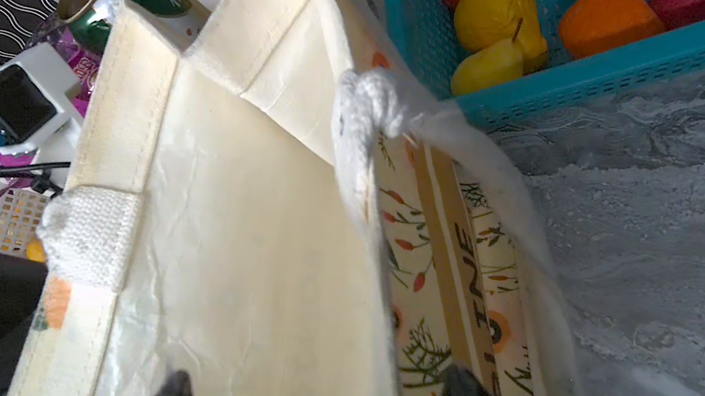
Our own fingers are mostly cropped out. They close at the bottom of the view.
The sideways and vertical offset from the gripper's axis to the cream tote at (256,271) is 3.1 centimeters left and 7.8 centimeters down.
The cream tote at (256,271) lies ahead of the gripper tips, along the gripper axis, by 12.3 centimeters.
